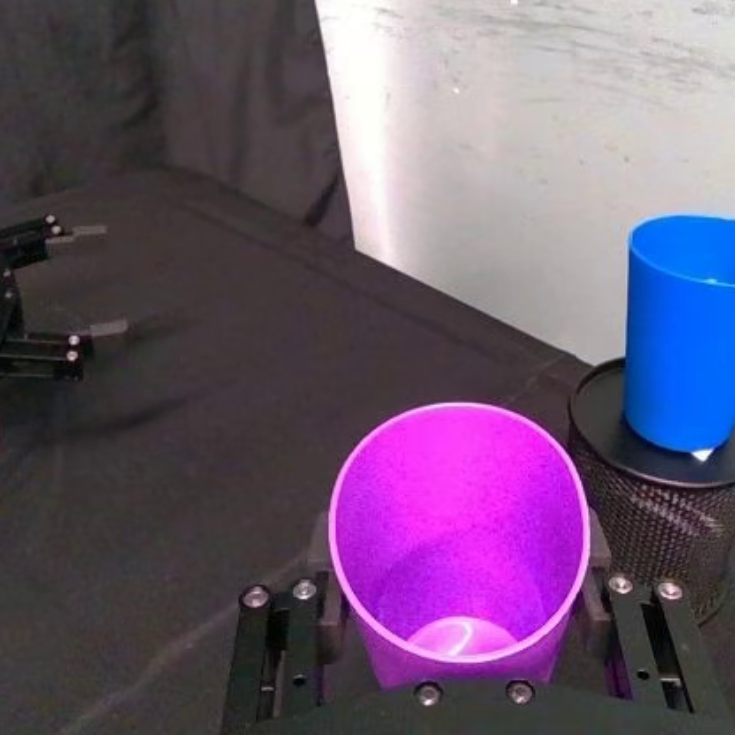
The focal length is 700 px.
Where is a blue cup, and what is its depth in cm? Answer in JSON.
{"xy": [686, 280], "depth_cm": 23.9}
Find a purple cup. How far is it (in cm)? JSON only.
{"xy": [460, 536], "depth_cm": 17.6}
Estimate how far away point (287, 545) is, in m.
0.365
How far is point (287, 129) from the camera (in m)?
0.906
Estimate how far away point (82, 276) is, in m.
0.617
